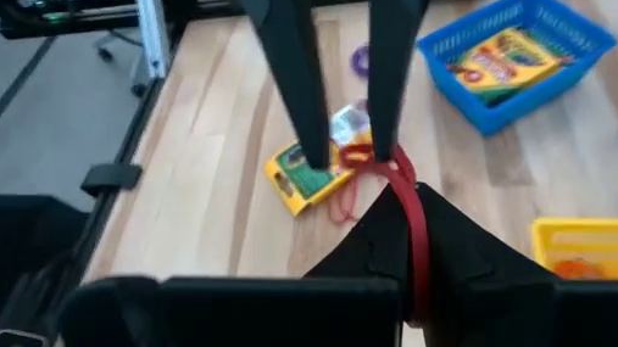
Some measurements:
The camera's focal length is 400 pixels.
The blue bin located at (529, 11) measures 15.4 centimeters across.
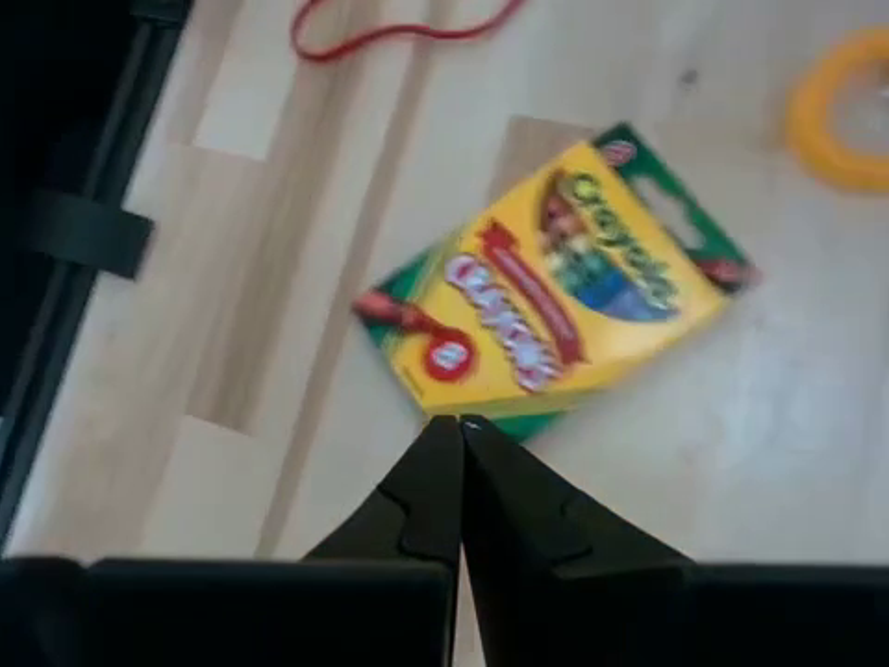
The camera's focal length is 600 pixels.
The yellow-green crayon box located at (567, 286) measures 7.0 centimeters across.
